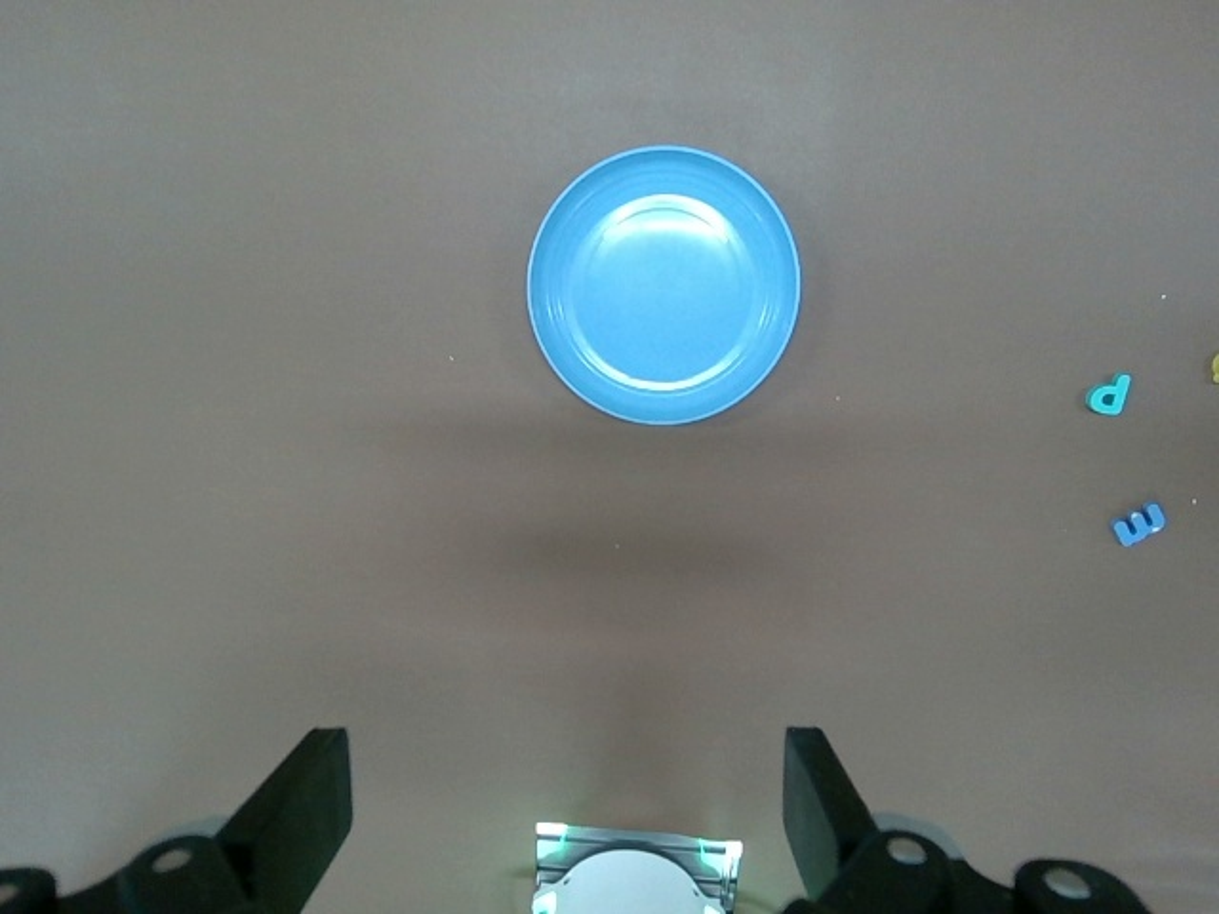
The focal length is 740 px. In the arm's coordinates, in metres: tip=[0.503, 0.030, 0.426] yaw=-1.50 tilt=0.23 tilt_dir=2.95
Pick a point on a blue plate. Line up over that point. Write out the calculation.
Blue plate: pixel (665, 286)
Where the gripper would land: (634, 377)
Error right in the picture ≈ 0.025 m
Error up in the picture ≈ 0.067 m
Picture right, in the arm's axes = (cos(yaw), sin(yaw)) = (cos(-1.50), sin(-1.50)) = (0.071, -0.997)
Picture up, in the arm's axes = (-sin(yaw), cos(yaw)) = (0.997, 0.071)
Move = error right × picture right + error up × picture up = 0.025 × (0.071, -0.997) + 0.067 × (0.997, 0.071) = (0.069, -0.020) m
New position = tip + move = (0.503, 0.030) + (0.069, -0.020) = (0.572, 0.010) m
Length of the move = √(0.069² + (-0.020)²) = 0.072 m
Lined up before moving (within 0.02 m)? 0.072 ≥ 0.02, so no
